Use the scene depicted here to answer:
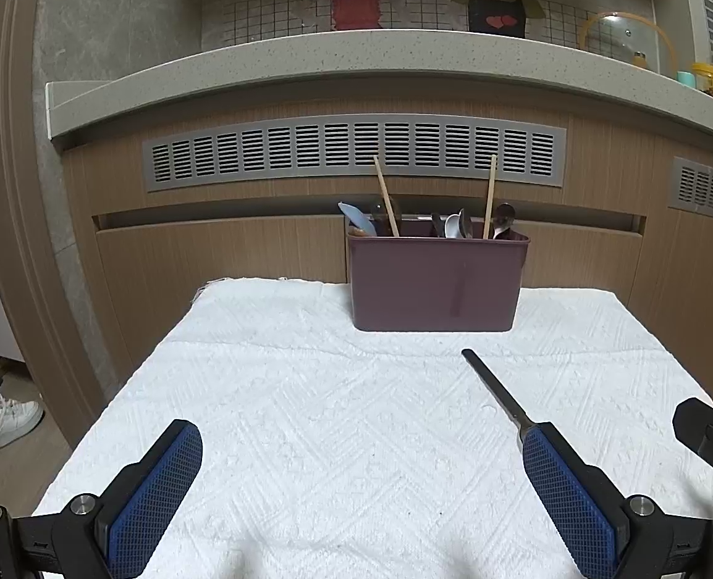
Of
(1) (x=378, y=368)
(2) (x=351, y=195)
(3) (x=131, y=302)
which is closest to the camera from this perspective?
(1) (x=378, y=368)

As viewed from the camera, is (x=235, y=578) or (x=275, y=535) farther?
(x=275, y=535)

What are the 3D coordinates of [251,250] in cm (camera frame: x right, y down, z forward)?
(-15.1, -5.8, 53.5)

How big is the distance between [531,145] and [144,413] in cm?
52.5

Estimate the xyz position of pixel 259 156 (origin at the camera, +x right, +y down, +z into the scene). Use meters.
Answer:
(-0.130, -0.179, 0.476)

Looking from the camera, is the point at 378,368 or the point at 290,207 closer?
the point at 378,368

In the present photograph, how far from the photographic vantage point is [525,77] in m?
0.37

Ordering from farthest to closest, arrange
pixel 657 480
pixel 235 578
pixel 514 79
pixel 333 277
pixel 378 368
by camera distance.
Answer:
pixel 333 277, pixel 514 79, pixel 378 368, pixel 657 480, pixel 235 578

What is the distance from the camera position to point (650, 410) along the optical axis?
10.18 inches

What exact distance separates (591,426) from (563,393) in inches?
1.85

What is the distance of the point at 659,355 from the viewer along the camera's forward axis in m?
0.33

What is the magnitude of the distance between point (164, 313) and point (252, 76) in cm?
41.5

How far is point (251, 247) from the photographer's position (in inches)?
20.97

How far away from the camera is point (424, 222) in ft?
1.42

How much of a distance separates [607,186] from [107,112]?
28.84 inches

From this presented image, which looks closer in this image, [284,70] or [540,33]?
[284,70]

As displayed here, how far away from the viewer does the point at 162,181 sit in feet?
1.65

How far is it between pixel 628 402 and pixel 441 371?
0.19 meters

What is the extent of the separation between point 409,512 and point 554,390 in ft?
0.60

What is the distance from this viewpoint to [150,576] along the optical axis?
0.15 meters

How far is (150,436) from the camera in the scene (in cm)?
26.2

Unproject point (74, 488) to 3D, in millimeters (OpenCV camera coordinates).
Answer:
(-217, 148, 200)

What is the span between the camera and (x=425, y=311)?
0.40m
